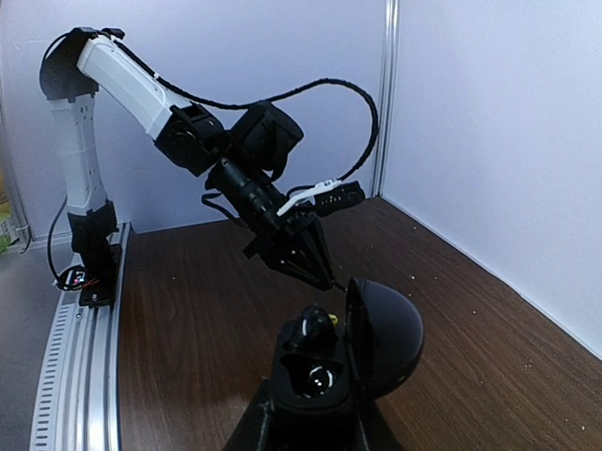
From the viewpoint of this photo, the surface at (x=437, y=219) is 0.762 meters away.
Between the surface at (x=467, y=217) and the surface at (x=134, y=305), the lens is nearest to the surface at (x=134, y=305).
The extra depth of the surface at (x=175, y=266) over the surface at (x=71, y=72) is 0.262 meters.
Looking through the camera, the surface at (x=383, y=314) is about 0.081 meters away.
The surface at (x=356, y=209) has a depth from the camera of 0.855 meters.
